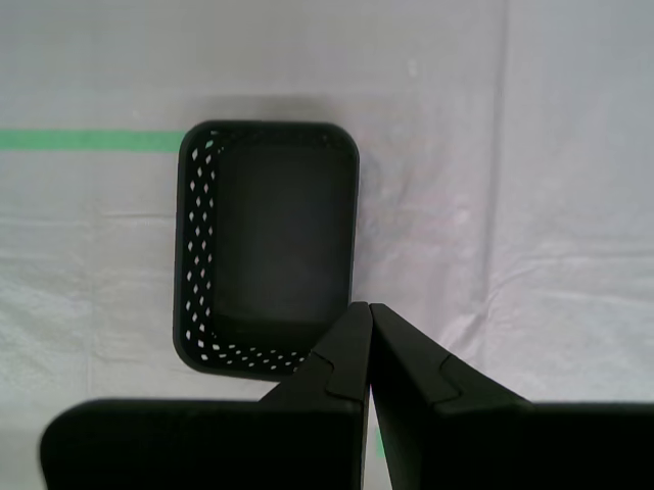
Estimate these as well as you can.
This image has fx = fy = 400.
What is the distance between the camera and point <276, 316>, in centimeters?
35.5 centimeters
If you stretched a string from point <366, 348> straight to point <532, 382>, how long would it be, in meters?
0.312 meters
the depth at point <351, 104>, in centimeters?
33.2 centimeters
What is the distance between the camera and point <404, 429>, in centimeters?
7.1 centimeters
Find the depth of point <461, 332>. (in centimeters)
33.3 centimeters
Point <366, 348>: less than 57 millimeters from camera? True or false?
false
